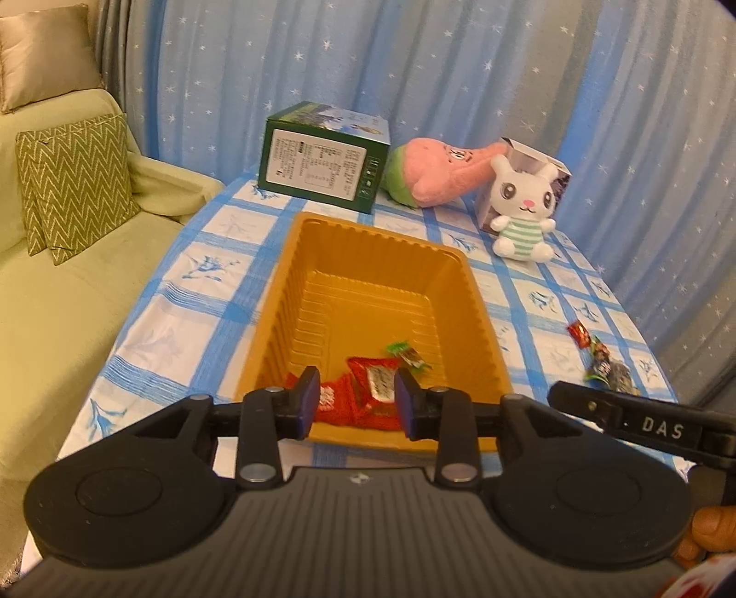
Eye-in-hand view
In this image, which is closer: point [439, 154] or point [157, 332]?
point [157, 332]
If I drew a straight line from point [439, 154] to point [278, 135], how long would it be? Answer in centimeters.
29.6
Is point [278, 135] set back farther from the camera than point [560, 355]? Write 1 for yes and 0 for no.
1
From where this photo was taken, how far away is point [266, 398]? Answer in centimeters.
9.2
